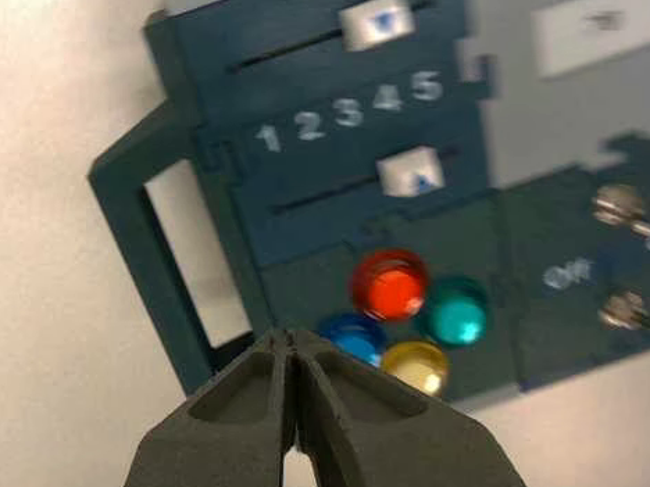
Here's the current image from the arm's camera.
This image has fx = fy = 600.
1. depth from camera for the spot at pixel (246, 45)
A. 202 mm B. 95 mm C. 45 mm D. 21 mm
A. 202 mm
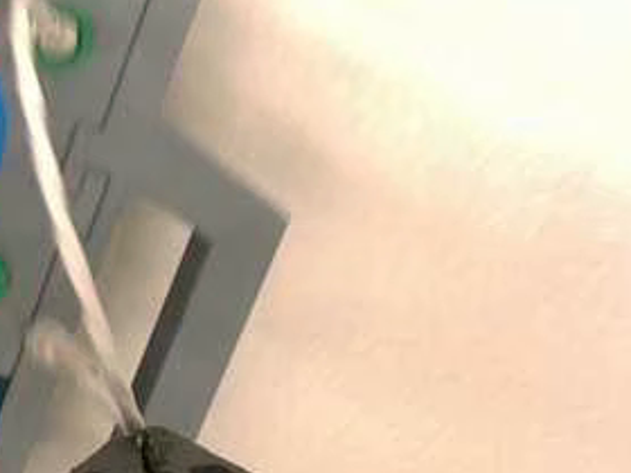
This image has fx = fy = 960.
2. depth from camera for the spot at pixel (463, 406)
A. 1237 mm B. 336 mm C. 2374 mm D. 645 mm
B. 336 mm
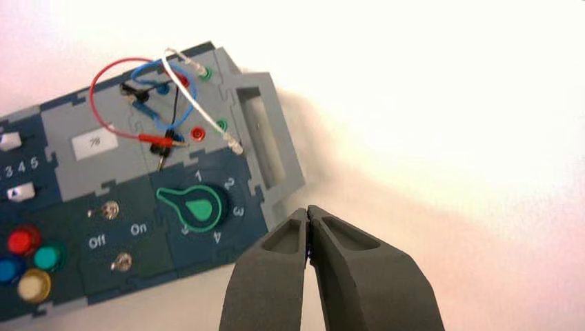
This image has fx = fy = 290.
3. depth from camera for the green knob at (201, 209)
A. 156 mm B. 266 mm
B. 266 mm
